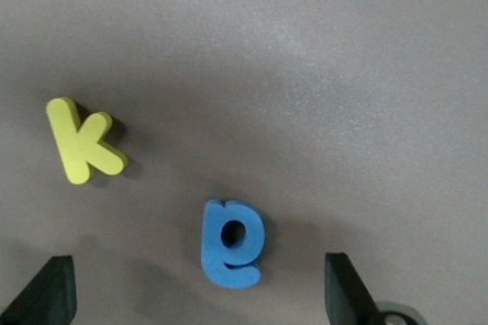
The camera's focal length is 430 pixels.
Sliding the small blue letter located at [232, 243] away from the yellow letter located at [84, 138]? Push it left or right, as the camera sees it? -> right
If a loop walks image rows from top to bottom, which of the small blue letter located at [232, 243] or the yellow letter located at [84, 138] does it hit first? -> the yellow letter
